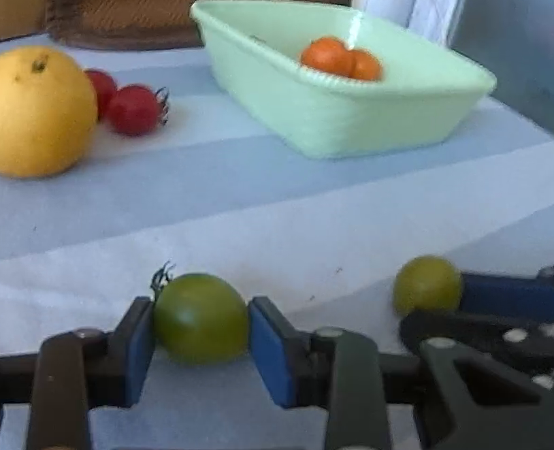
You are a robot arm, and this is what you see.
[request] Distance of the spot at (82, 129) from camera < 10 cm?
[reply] no
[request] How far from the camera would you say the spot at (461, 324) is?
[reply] 16.7 cm
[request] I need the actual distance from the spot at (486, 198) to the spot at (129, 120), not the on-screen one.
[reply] 21.6 cm
